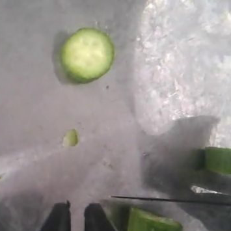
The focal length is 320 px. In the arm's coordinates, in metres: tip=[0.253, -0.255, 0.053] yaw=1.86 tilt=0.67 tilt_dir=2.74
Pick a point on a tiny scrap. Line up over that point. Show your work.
Tiny scrap: at (70, 137)
Spot straight below the gripper: (54, 220)
Gap right in the image ~ 0.008 m
Gap up in the image ~ 0.037 m
Image right, in the arm's axes = (cos(yaw), sin(yaw)) = (cos(1.86), sin(1.86)) = (-0.285, 0.958)
Image up, in the arm's axes = (-sin(yaw), cos(yaw)) = (-0.958, -0.285)
Move = gap right * image right + gap up * image up = 0.008 * (-0.285, 0.958) + 0.037 * (-0.958, -0.285) = (-0.038, -0.003) m
New position = tip + move = (0.253, -0.255) + (-0.038, -0.003) = (0.215, -0.258) m
Distance to move = sqrt((-0.038)**2 + (-0.003)**2) = 0.038 m
Lined up already (within 0.02 m)? 0.038 >= 0.02, so no
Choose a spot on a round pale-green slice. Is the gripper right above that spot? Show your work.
Round pale-green slice: at (87, 54)
Spot straight below the gripper: (54, 220)
Gap right in the image ~ 0.008 m
Gap up in the image ~ 0.071 m
Image right, in the arm's axes = (cos(yaw), sin(yaw)) = (cos(1.86), sin(1.86)) = (-0.285, 0.958)
Image up, in the arm's axes = (-sin(yaw), cos(yaw)) = (-0.958, -0.285)
Move = gap right * image right + gap up * image up = 0.008 * (-0.285, 0.958) + 0.071 * (-0.958, -0.285) = (-0.070, -0.013) m
New position = tip + move = (0.253, -0.255) + (-0.070, -0.013) = (0.183, -0.268) m
Distance to move = sqrt((-0.070)**2 + (-0.013)**2) = 0.071 m
Lined up (within 0.02 m)? 0.071 >= 0.02, so no
